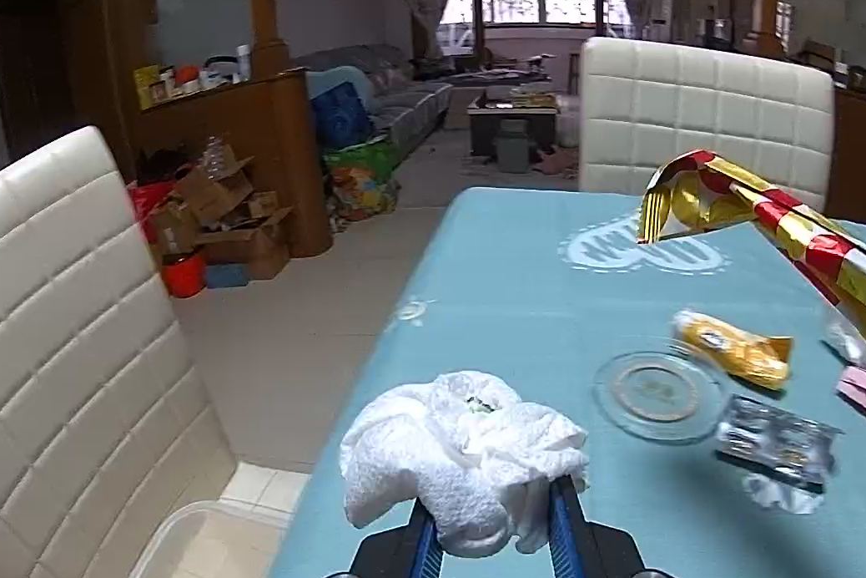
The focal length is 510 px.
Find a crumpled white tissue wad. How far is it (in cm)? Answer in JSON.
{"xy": [455, 450], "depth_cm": 10.7}
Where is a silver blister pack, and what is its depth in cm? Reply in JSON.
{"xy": [776, 438], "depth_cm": 26.3}
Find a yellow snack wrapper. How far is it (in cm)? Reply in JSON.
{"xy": [732, 347], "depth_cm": 31.5}
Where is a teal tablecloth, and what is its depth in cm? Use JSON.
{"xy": [495, 294], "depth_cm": 41.4}
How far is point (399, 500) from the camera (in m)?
0.107
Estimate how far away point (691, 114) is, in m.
0.631
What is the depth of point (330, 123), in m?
2.364
